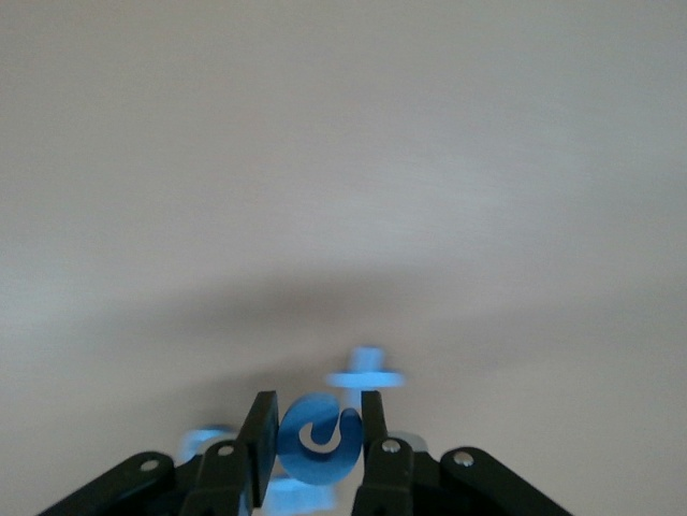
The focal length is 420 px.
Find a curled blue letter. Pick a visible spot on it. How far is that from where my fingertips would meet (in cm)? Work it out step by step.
Where the fingertips would meet: pixel (318, 411), depth ~ 16.4 cm
Curled blue letter: pixel (316, 468), depth ~ 14.6 cm
Forward = object depth - fingertip depth = 14.6 - 16.4 = -1.8 cm
Right of the fingertips ~ 0.0 cm
Down from the fingertips ~ 1.4 cm
Straight-line distance = sqrt(forward**2 + right**2 + down**2) = sqrt((-1.8)**2 + 0.0**2 + 1.4**2) = 2.3 cm
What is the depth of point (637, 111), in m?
0.237
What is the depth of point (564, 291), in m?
0.242
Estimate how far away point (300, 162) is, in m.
0.245
